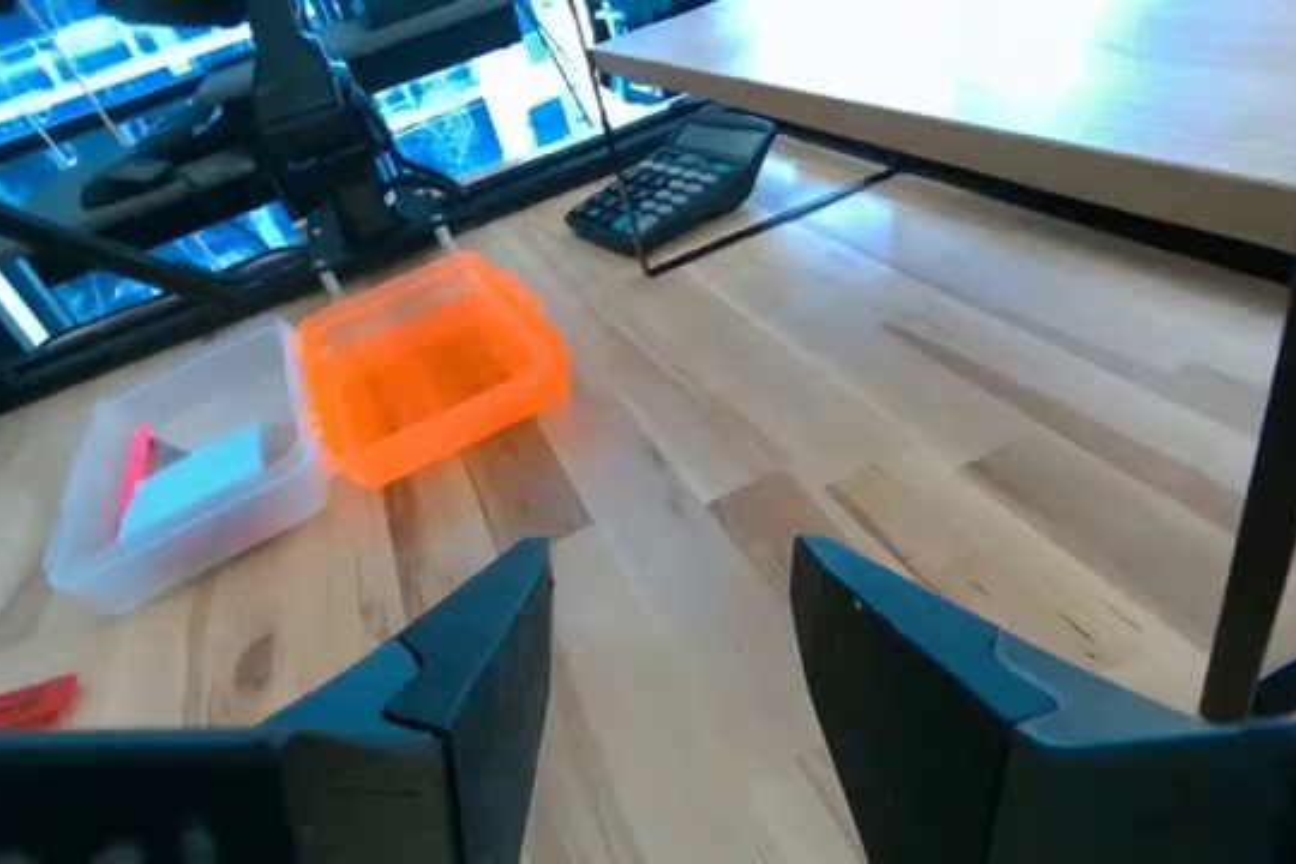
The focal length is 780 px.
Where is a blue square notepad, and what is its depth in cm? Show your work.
Location: (214, 459)
Edges: (125, 511), (261, 445)
Apparent span = √((261 − 125)² + (511 − 445)²) = 151 px
Actual span ≈ 8.0 cm
Depth = focal length × actual span ÷ apparent span = 780 × 8.0 ÷ 151 = 41.3 cm
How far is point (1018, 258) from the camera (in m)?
0.43
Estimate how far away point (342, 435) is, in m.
0.43
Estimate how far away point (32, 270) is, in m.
0.76
